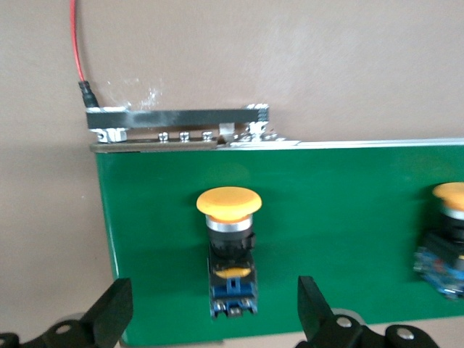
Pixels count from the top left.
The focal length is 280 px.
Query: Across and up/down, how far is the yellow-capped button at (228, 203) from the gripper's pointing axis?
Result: right: 0.7 cm, up: 4.6 cm
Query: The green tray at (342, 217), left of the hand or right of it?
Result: right
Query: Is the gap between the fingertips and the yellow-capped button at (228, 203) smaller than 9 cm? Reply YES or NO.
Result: YES
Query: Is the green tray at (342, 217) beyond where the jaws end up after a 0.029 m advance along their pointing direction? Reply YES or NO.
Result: YES
